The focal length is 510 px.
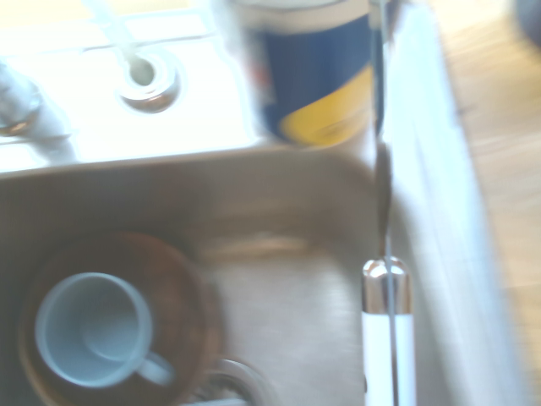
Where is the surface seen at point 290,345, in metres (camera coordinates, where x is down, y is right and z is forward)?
(0.139, 0.020, 0.505)

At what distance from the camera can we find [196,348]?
49.4 cm

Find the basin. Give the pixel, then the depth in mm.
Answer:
[278, 321], 511 mm

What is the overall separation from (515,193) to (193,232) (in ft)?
1.081

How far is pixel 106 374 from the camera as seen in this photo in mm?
448

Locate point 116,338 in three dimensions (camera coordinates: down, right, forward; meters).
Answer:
(0.129, -0.148, 0.495)

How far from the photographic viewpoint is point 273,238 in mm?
528

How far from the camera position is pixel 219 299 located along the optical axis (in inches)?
20.38

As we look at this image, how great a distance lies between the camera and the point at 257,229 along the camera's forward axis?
1.741 ft

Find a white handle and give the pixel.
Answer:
(390, 343)

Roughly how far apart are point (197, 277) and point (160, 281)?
58mm

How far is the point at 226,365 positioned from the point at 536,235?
32.9 centimetres

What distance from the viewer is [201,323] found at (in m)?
0.494

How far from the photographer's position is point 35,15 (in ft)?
1.950

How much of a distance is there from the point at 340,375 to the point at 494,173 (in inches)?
10.07

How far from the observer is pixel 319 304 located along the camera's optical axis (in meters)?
0.512
